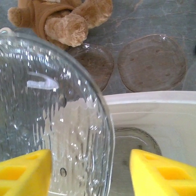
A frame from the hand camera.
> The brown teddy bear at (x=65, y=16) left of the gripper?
Yes
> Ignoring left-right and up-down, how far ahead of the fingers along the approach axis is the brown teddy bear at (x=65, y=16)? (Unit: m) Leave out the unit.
0.290
